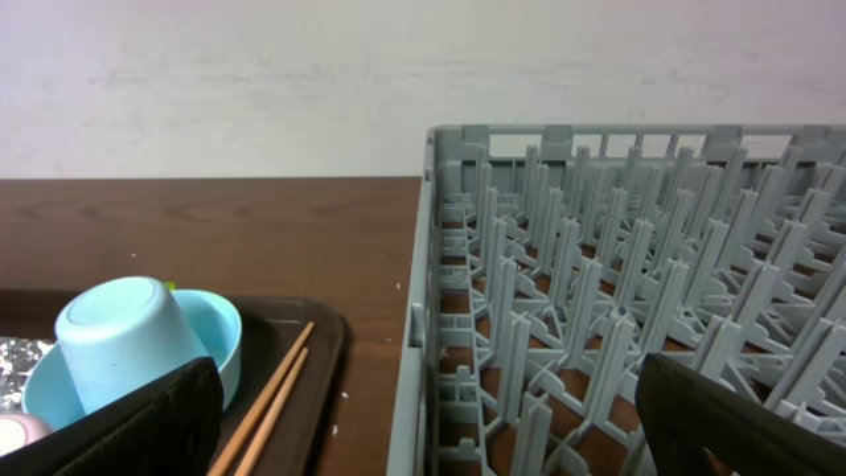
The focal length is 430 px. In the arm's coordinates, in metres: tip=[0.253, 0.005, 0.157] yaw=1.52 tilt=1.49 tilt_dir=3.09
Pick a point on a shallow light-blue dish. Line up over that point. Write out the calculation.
Shallow light-blue dish: pixel (209, 312)
Spot straight below the gripper: below the picture
Gap right in the picture ≈ -0.156 m
Gap up in the picture ≈ 0.175 m
Picture right, in the arm's axes = (cos(yaw), sin(yaw)) = (cos(1.52), sin(1.52)) = (0.051, 0.999)
Picture up, in the arm's axes = (-sin(yaw), cos(yaw)) = (-0.999, 0.051)
Move = gap right * picture right + gap up * picture up = -0.156 * (0.051, 0.999) + 0.175 * (-0.999, 0.051) = (-0.183, -0.147) m
Target = tip + move = (0.253, 0.005) + (-0.183, -0.147) = (0.070, -0.142) m
Length of the move = sqrt((-0.183)^2 + (-0.147)^2) = 0.235 m
Already lined up (within 0.02 m)? 0.235 >= 0.02, so no
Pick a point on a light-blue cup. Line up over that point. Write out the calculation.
Light-blue cup: pixel (136, 328)
Spot straight below the gripper: below the picture
Gap right in the picture ≈ -0.159 m
Gap up in the picture ≈ 0.113 m
Picture right, in the arm's axes = (cos(yaw), sin(yaw)) = (cos(1.52), sin(1.52)) = (0.051, 0.999)
Picture up, in the arm's axes = (-sin(yaw), cos(yaw)) = (-0.999, 0.051)
Move = gap right * picture right + gap up * picture up = -0.159 * (0.051, 0.999) + 0.113 * (-0.999, 0.051) = (-0.121, -0.153) m
Target = tip + move = (0.253, 0.005) + (-0.121, -0.153) = (0.132, -0.148) m
Length of the move = sqrt((-0.121)^2 + (-0.153)^2) = 0.195 m
Already lined up (within 0.02 m)? 0.195 >= 0.02, so no
